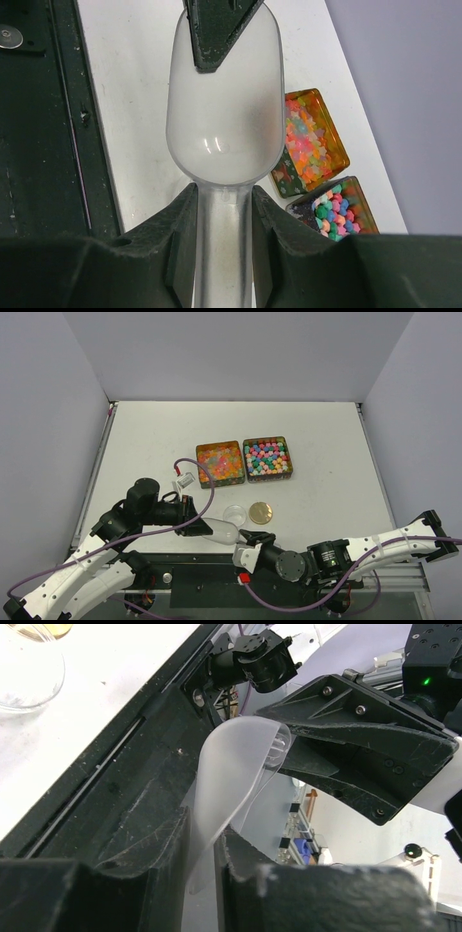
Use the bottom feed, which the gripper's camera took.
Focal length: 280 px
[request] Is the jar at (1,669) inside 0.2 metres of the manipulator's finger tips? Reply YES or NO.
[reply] NO.
